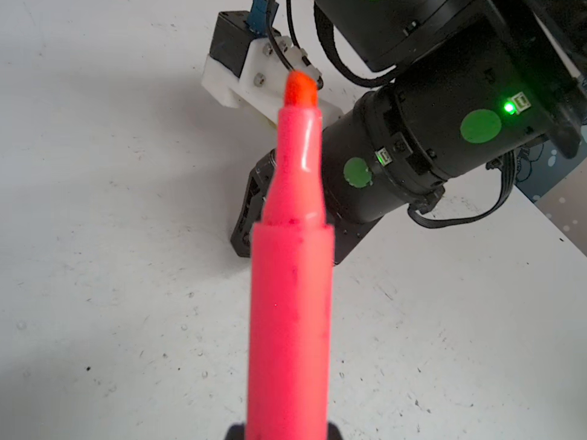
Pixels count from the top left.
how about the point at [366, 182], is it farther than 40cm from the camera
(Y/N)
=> N
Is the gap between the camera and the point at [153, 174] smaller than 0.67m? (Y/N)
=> Y
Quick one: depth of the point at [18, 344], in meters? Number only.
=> 0.201
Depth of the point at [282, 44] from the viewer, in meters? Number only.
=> 0.249
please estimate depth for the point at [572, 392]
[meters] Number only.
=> 0.381
